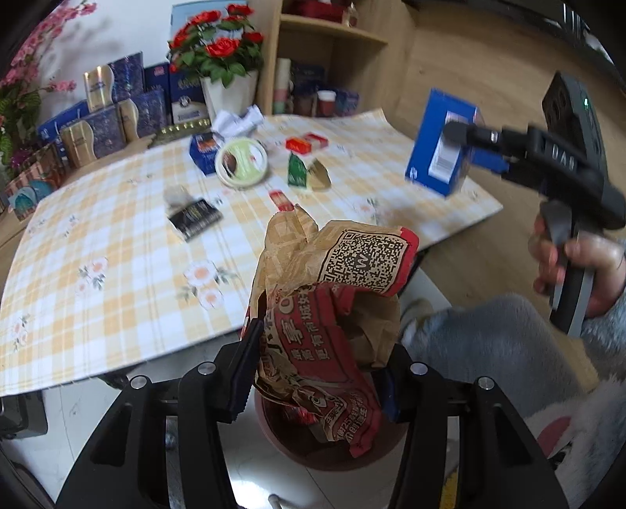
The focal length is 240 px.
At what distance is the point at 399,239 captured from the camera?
0.08 metres

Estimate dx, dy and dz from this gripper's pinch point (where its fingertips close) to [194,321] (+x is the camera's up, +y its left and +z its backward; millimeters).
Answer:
(-28, 121, -93)

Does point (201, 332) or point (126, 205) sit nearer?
point (201, 332)

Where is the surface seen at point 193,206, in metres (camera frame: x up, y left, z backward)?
(0.077, 0.170, -0.310)

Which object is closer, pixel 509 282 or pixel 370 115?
pixel 509 282

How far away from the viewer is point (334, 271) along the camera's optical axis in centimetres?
8.3

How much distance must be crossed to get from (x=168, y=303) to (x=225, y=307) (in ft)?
0.22

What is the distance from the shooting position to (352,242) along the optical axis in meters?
0.09

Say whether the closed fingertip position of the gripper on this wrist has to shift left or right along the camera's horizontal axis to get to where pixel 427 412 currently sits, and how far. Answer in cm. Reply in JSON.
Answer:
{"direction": "right", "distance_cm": 3.3}

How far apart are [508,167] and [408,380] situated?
0.775ft

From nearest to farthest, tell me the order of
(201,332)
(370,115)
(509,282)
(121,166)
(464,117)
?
(464,117) < (201,332) < (121,166) < (509,282) < (370,115)

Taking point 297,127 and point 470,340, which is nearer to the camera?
point 470,340

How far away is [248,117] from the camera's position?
35.1 centimetres

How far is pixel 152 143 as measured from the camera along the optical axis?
564mm

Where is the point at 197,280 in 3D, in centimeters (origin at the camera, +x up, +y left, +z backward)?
(-2.3, 13.1, -25.7)

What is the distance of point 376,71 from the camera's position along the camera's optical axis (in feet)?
2.19

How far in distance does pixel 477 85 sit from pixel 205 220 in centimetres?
85.6

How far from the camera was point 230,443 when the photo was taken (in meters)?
0.49

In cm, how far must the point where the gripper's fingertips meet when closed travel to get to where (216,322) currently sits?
14.0

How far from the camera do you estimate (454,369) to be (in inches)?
14.19

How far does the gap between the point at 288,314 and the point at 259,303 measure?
36 millimetres

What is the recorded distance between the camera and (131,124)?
555 millimetres

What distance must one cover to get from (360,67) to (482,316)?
3.085ft

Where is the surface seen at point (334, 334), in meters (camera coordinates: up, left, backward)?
(-0.024, -0.007, -0.074)

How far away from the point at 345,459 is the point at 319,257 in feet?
1.17

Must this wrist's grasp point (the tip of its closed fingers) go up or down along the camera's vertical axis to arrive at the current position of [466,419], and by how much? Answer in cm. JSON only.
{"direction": "down", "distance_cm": 1.8}

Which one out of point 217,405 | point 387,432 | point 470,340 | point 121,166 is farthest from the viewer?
point 121,166
